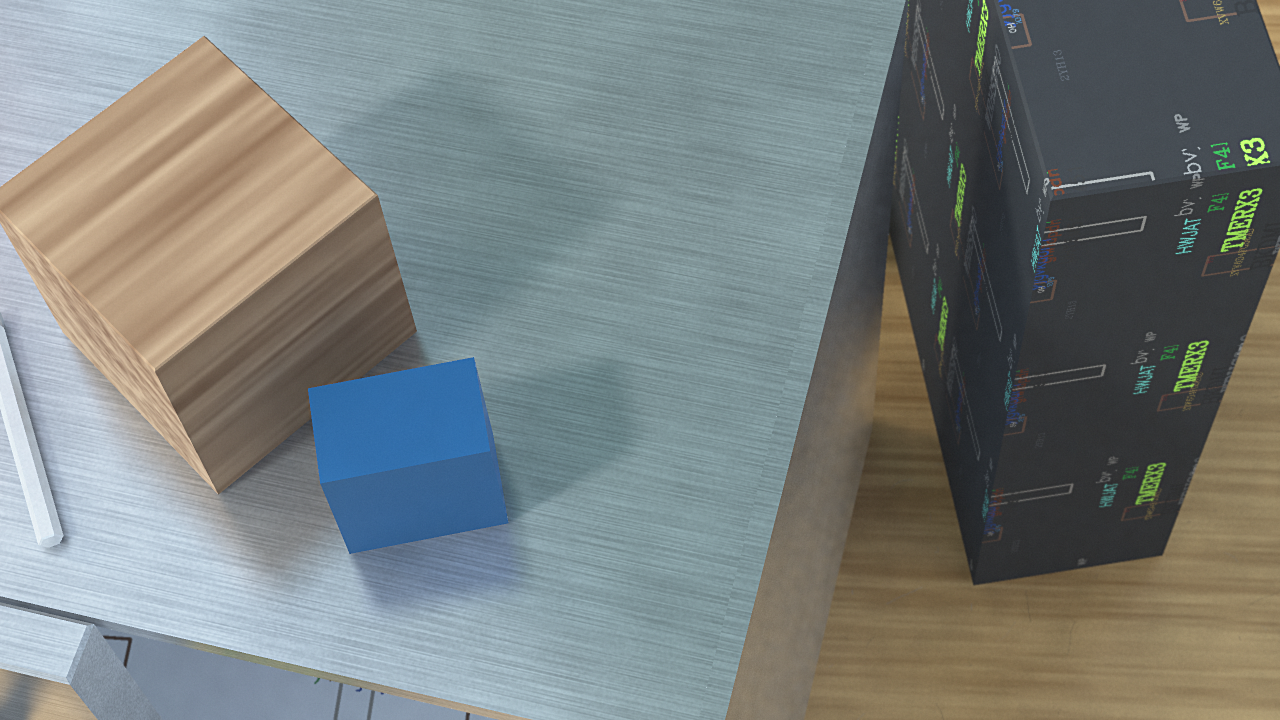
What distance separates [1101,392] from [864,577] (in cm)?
14.0

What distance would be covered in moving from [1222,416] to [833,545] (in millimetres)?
158

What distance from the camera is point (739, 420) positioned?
0.487 m

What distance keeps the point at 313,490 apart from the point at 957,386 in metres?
0.268

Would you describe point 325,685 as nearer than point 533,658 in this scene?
No

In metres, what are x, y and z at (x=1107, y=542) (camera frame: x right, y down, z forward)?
(0.148, 0.058, 0.706)

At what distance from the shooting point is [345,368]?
489 millimetres

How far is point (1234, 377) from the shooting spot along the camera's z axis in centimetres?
75.3

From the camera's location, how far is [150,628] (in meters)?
0.471

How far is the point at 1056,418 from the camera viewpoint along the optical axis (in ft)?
2.039

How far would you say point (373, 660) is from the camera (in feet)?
1.525

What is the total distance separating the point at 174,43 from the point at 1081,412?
0.265 m

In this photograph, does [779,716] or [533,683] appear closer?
[533,683]

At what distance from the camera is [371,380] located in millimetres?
457

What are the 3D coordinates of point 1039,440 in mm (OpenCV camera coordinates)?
(113, 23, 632)

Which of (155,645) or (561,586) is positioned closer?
(561,586)

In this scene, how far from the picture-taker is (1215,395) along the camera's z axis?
2.046ft

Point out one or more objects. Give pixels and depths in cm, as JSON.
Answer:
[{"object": "block", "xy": [407, 455], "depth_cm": 44.8}]
